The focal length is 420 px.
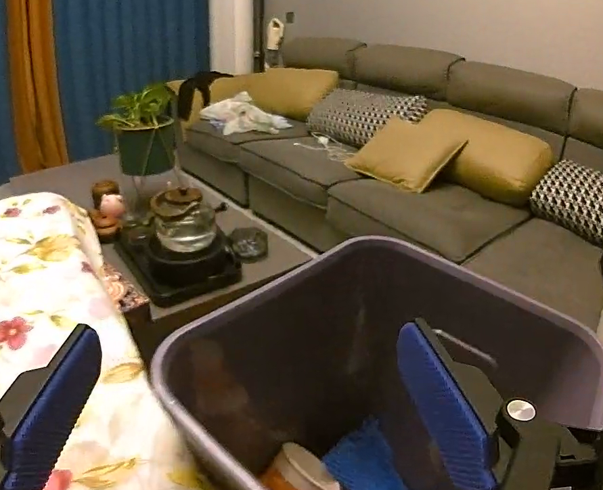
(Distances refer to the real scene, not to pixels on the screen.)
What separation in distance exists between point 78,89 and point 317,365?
292.9 cm

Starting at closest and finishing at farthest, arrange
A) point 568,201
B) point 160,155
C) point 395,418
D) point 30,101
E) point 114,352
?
point 114,352
point 395,418
point 160,155
point 568,201
point 30,101

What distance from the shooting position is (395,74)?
6.671 ft

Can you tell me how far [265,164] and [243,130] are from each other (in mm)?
386

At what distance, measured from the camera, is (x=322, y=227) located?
64.95 inches

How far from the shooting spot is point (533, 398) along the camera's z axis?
26.5cm

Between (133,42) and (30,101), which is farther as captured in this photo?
(133,42)

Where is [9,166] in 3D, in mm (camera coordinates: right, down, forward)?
(-2047, -536, 2343)

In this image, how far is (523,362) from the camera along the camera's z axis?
272 mm

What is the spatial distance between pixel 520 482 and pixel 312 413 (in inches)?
12.27

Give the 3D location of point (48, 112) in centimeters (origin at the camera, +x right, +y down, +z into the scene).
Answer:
(-175.7, -91.7, 238.4)

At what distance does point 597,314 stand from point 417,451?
845 millimetres

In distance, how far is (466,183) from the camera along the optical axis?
61.18 inches

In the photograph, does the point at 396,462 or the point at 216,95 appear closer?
the point at 396,462

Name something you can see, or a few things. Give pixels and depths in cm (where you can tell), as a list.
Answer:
- potted plant (144,133): 107.4 cm
- dark purple trash bin (492,323): 28.5 cm
- glass kettle (185,228)
- grey sectional sofa (428,199): 142.4 cm

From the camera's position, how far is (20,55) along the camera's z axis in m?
2.098

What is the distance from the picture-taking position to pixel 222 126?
212.0 cm

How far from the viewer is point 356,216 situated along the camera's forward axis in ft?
4.781
